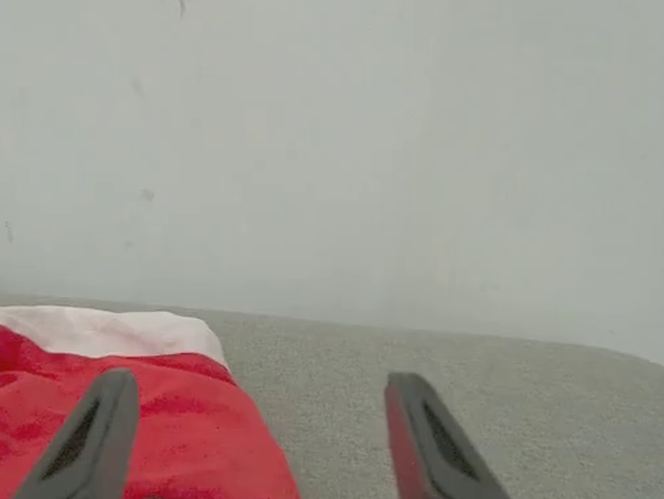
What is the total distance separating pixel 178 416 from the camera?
287 mm

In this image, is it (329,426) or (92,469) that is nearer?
(92,469)

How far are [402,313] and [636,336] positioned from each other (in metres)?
0.220

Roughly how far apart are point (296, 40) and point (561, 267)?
302 millimetres

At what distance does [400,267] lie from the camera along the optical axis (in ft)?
1.944

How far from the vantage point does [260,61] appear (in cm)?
51.0

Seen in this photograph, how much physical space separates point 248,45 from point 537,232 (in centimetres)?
28.8

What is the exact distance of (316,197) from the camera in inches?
22.09

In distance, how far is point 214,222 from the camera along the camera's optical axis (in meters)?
0.568

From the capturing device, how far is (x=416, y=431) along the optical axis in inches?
3.57

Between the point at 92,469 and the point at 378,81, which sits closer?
the point at 92,469

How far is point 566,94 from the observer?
0.537m

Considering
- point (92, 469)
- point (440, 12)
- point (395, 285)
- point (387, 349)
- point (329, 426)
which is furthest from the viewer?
point (395, 285)

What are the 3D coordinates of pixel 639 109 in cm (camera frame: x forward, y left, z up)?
(54.5, -23.9, 10.8)

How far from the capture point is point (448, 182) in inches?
22.07

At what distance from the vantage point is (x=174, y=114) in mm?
524

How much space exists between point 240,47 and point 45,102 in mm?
163

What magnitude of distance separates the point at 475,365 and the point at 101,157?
0.339 meters

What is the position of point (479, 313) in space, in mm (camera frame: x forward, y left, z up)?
(615, -134, -60)

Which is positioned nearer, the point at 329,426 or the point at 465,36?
the point at 329,426

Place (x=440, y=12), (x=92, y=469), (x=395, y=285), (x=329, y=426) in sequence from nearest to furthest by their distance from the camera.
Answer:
1. (x=92, y=469)
2. (x=329, y=426)
3. (x=440, y=12)
4. (x=395, y=285)

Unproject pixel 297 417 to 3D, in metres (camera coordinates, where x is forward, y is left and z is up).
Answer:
(0.344, 0.018, -0.090)

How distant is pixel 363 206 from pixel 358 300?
9.2 cm
